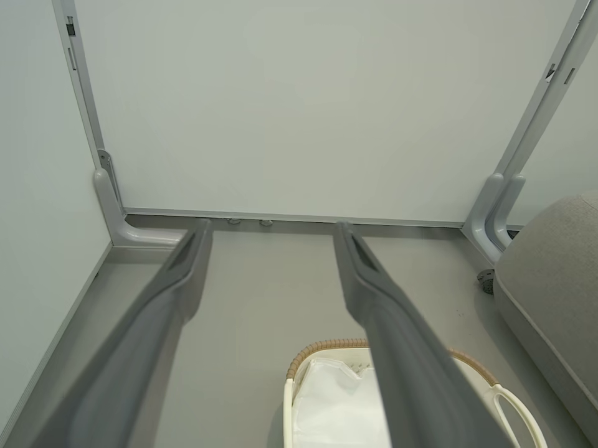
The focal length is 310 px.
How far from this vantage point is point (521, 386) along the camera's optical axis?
60.5 centimetres

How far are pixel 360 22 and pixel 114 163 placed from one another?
1.951ft

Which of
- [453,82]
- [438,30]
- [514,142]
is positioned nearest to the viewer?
[438,30]

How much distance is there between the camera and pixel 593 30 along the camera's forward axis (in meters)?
0.626

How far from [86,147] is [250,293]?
1.446ft

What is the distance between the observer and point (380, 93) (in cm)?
64.7

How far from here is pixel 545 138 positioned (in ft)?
2.519

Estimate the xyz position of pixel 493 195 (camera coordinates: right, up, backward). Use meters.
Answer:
(0.498, 0.074, -0.829)

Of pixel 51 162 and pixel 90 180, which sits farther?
pixel 90 180

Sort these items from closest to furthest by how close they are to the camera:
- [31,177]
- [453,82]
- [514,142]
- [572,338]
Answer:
[31,177]
[572,338]
[453,82]
[514,142]

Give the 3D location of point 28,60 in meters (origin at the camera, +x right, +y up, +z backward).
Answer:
(-0.348, 0.213, -0.339)

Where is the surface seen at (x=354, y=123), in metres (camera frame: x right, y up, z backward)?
(0.121, 0.222, -0.677)

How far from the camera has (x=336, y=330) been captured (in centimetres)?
64.0

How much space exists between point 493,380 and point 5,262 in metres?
0.655

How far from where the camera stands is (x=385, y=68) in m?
0.617

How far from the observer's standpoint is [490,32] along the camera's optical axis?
0.604 metres

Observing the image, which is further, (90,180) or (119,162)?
(119,162)

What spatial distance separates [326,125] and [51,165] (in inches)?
20.46

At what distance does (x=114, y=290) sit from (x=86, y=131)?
0.340 m

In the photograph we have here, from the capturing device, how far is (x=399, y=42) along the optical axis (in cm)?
59.3

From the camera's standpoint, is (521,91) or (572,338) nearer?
(572,338)

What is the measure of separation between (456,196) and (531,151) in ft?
0.646

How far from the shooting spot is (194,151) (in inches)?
26.10
